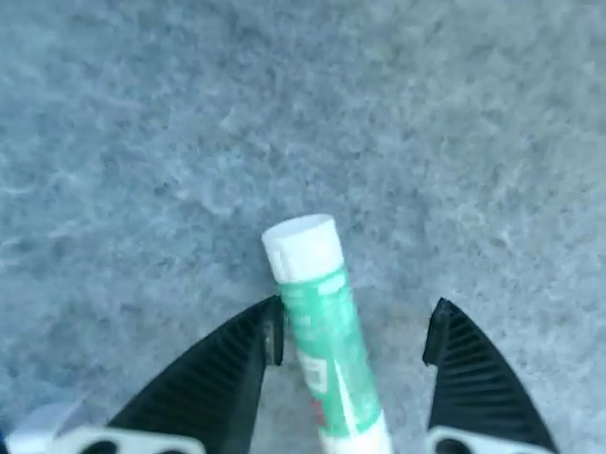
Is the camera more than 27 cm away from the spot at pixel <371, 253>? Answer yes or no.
No
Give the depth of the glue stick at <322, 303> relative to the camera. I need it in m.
Its depth is about 0.113 m.
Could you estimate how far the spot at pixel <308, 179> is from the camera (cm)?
Roughly 11.9 cm from the viewpoint.
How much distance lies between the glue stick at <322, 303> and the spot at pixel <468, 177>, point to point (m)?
Roughly 0.054 m in a straight line.
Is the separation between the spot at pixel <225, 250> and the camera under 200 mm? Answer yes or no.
Yes
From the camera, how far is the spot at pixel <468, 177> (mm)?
It's about 120 mm away.
